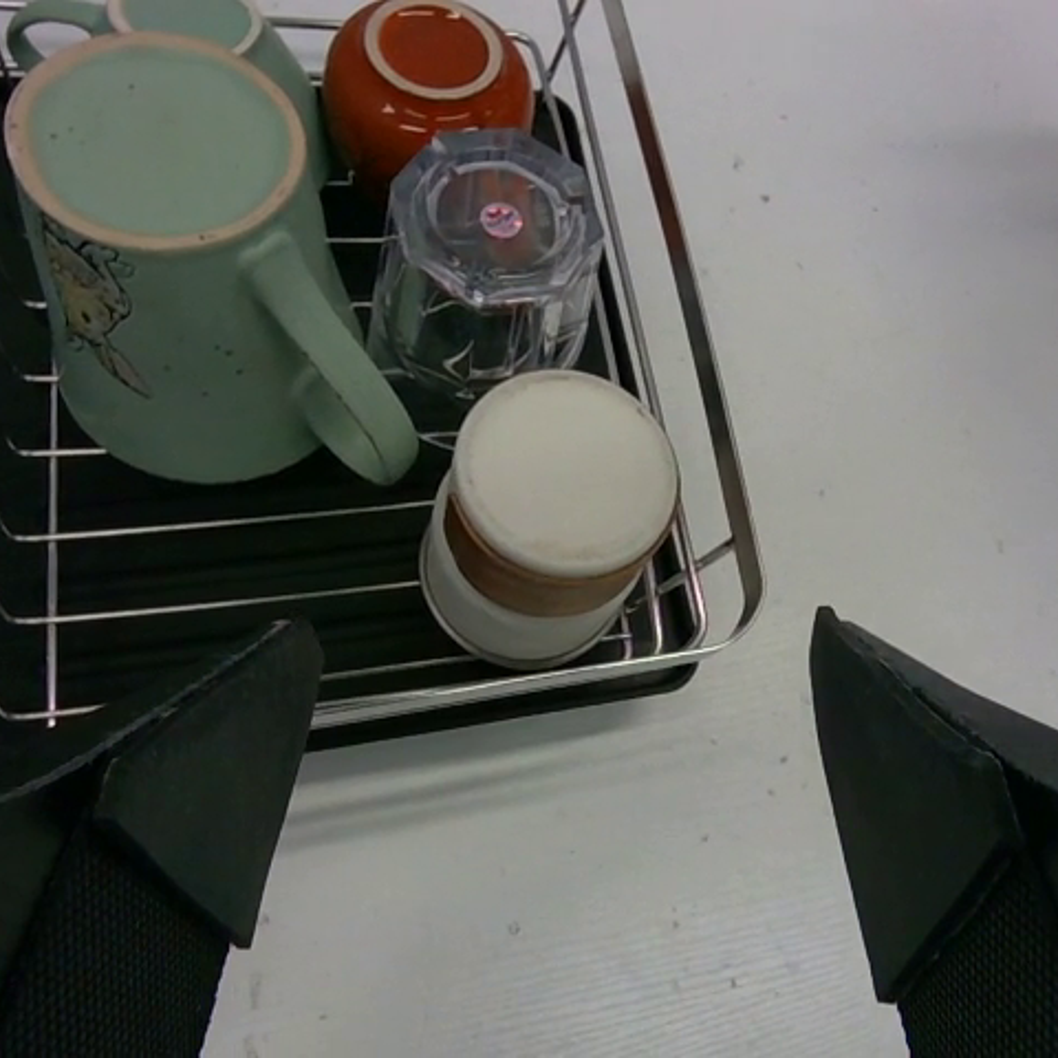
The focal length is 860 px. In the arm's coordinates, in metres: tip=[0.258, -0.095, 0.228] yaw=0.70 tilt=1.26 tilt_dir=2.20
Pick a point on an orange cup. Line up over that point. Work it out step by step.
Orange cup: at (428, 78)
Spot straight below the gripper: (460, 808)
Offset right in the picture ≈ -0.037 m
Offset up in the picture ≈ 0.242 m
Picture right, in the arm's axes = (cos(yaw), sin(yaw)) = (cos(0.70), sin(0.70)) = (0.765, 0.644)
Picture up, in the arm's axes = (-sin(yaw), cos(yaw)) = (-0.644, 0.765)
Move = offset right × picture right + offset up × picture up = -0.037 × (0.765, 0.644) + 0.242 × (-0.644, 0.765) = (-0.184, 0.161) m
Target = tip + move = (0.258, -0.095) + (-0.184, 0.161) = (0.074, 0.066) m
Distance to move = √((-0.184)² + 0.161²) = 0.244 m
Already lined up (within 0.02 m)? 0.244 ≥ 0.02, so no
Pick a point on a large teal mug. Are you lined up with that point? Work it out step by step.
Large teal mug: at (159, 243)
Spot straight below the gripper: (460, 808)
Offset right in the picture ≈ -0.095 m
Offset up in the picture ≈ 0.115 m
Picture right, in the arm's axes = (cos(yaw), sin(yaw)) = (cos(0.70), sin(0.70)) = (0.765, 0.644)
Picture up, in the arm's axes = (-sin(yaw), cos(yaw)) = (-0.644, 0.765)
Move = offset right × picture right + offset up × picture up = -0.095 × (0.765, 0.644) + 0.115 × (-0.644, 0.765) = (-0.147, 0.027) m
Target = tip + move = (0.258, -0.095) + (-0.147, 0.027) = (0.111, -0.068) m
Distance to move = √((-0.147)² + 0.027²) = 0.149 m
Lined up (within 0.02 m)? 0.149 ≥ 0.02, so no
